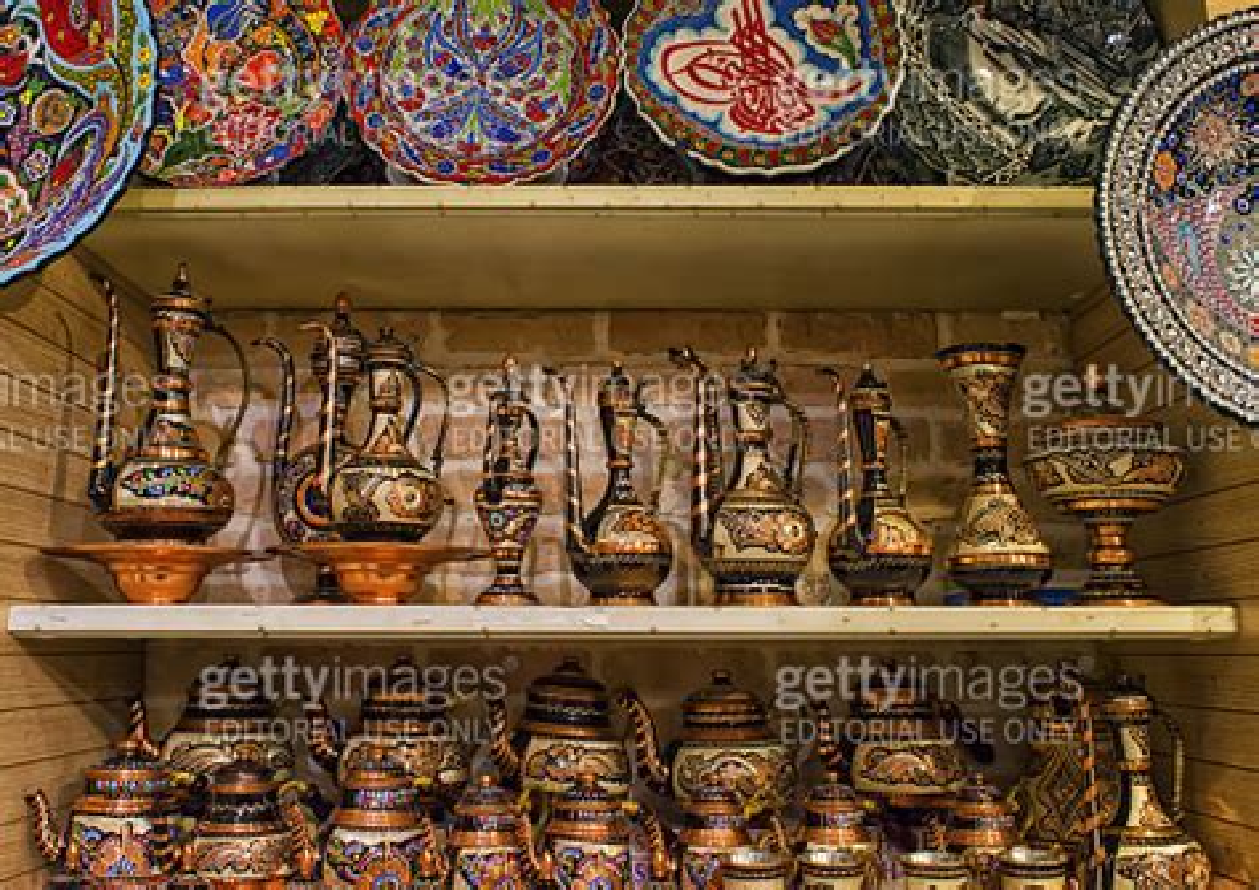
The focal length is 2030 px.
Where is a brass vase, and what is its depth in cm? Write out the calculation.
Position in the image: (992, 495)
Edges: (981, 344), (1002, 604)
Size in pixels = √((1002 - 981)² + (604 - 344)²) = 261 px
Real size ≈ 27.3 cm
Distance = focal length × real size / size in pixels = 2030 × 27.3 / 261 = 212.3 cm
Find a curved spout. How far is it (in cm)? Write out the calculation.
Position in the image: (107, 413)
Edges: (99, 511), (112, 285)
Size in pixels = √((112 - 99)² + (511 - 285)²) = 226 px
Real size ≈ 23.2 cm
Distance = focal length × real size / size in pixels = 2030 × 23.2 / 226 = 208.4 cm
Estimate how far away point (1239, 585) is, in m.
2.021
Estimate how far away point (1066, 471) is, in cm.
209.8
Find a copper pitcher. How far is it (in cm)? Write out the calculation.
Position in the image: (166, 434)
Edges: (158, 537), (181, 267)
Size in pixels = √((181 - 158)² + (537 - 267)²) = 271 px
Real size ≈ 28.0 cm
Distance = focal length × real size / size in pixels = 2030 × 28.0 / 271 = 209.7 cm
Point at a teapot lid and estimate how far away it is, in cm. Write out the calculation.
Position in the image: (567, 702)
Edges: (527, 700), (609, 708)
Size in pixels = √((609 - 527)² + (708 - 700)²) = 82 px
Real size ≈ 8.8 cm
Distance = focal length × real size / size in pixels = 2030 × 8.8 / 82 = 217.9 cm
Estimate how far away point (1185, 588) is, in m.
2.135
